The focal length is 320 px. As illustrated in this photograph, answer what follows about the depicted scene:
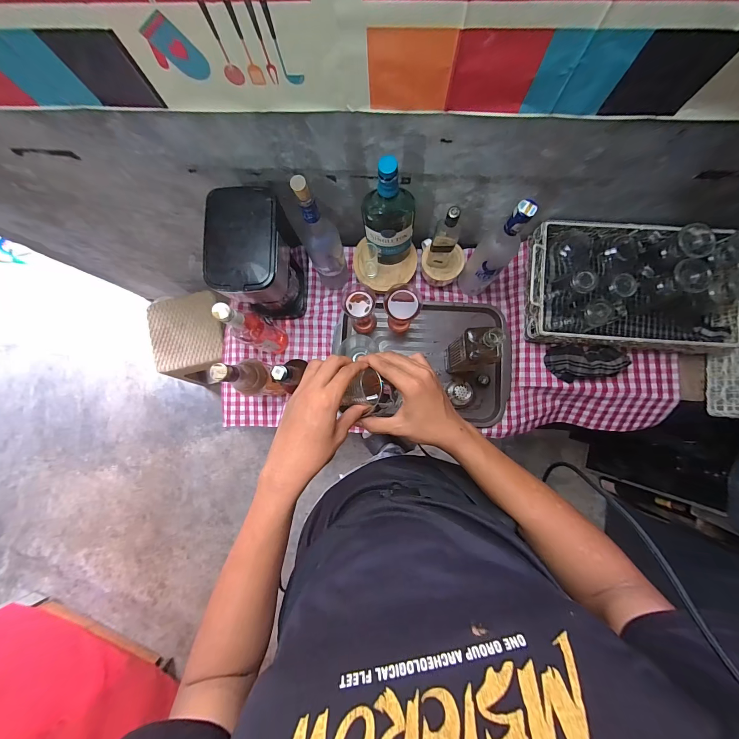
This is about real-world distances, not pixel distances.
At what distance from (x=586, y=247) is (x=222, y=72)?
74.0 centimetres

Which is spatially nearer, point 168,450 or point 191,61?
point 191,61

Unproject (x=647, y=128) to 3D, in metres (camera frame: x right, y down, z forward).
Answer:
(0.410, -0.355, 0.468)

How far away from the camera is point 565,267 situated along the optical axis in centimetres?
73.2

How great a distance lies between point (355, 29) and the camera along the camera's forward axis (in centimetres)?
37.0

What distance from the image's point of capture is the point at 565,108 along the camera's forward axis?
1.466ft

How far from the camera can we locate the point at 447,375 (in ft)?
2.642

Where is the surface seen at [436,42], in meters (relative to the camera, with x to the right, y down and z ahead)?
(0.079, -0.388, 0.377)

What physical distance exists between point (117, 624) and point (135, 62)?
2059mm

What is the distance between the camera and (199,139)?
0.551 metres

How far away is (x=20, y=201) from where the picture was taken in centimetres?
83.5

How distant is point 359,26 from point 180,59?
0.808 feet

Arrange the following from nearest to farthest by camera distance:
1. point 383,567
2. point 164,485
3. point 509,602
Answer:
point 509,602
point 383,567
point 164,485

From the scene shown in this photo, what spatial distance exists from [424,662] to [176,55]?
2.301 ft

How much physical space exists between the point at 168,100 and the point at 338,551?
2.235ft

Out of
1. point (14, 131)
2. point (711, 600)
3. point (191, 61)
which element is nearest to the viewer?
point (191, 61)

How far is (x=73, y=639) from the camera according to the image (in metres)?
1.280

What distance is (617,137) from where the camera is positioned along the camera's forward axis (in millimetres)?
488

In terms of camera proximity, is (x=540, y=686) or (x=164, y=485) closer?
(x=540, y=686)

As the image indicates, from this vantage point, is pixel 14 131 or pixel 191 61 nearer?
pixel 191 61

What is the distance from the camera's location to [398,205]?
1.960 feet

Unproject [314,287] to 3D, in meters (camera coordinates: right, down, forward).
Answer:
(-0.145, -0.217, 0.840)

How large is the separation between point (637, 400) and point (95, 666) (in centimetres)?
209.2
